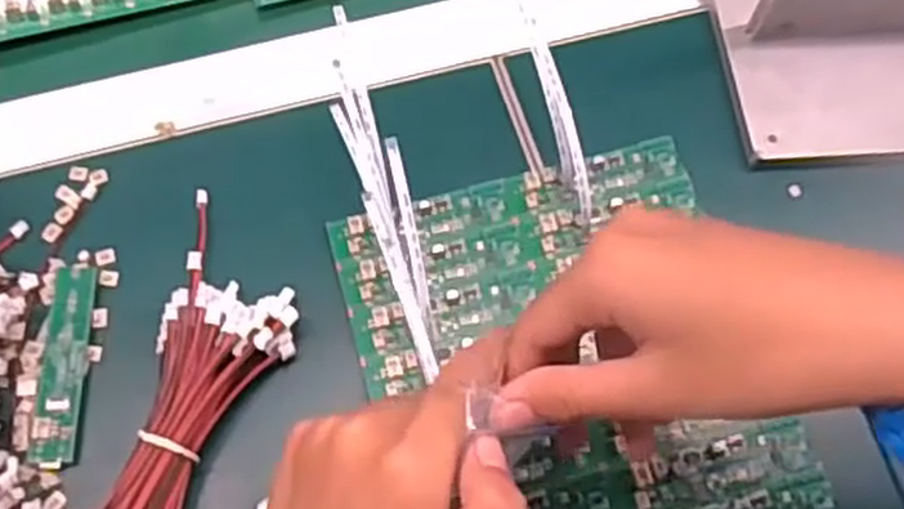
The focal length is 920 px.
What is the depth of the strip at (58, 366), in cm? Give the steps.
Edges: (76, 262), (50, 470)
Real span: about 9.2 cm
Span in pixels = sqrt((76 - 50)^2 + (470 - 262)^2) = 210 px
Depth = focal length * real span / span in pixels = 920 * 9.2 / 210 = 40.3 cm
